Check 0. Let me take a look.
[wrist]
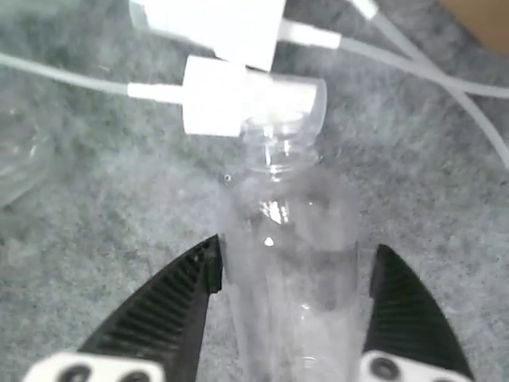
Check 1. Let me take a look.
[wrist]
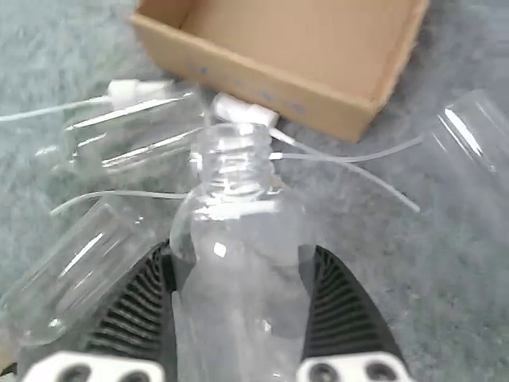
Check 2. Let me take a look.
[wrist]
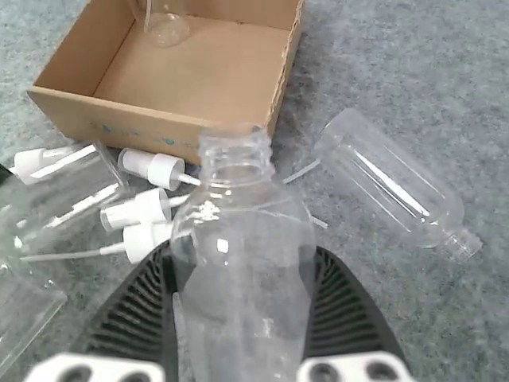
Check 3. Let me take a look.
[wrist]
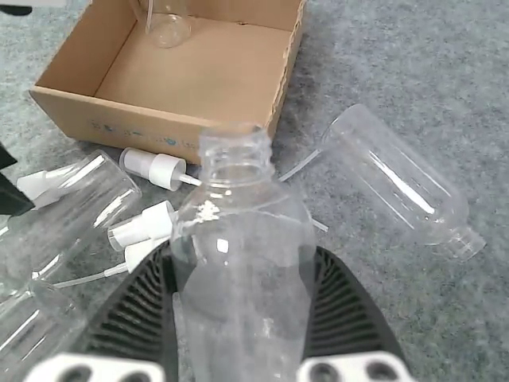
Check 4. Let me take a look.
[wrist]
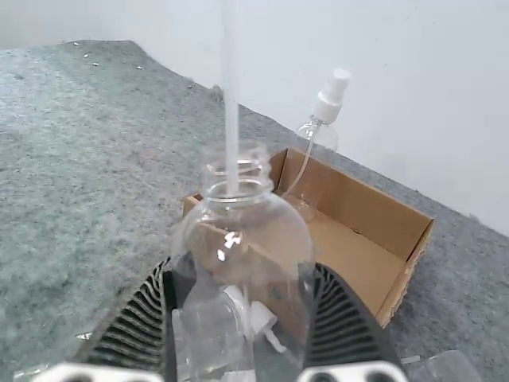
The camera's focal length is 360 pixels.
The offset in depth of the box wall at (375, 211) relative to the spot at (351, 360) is 27.3cm.
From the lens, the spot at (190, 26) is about 58.1cm away.
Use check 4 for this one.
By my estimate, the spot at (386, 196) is 34.1cm from the camera.
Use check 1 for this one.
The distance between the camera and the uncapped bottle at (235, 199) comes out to 11.3cm.
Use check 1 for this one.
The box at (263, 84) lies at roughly 21.3cm from the camera.
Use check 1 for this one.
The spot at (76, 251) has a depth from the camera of 24.3cm.
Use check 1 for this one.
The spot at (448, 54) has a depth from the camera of 26.0cm.
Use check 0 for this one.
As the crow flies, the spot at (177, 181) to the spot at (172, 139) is 1.6cm.
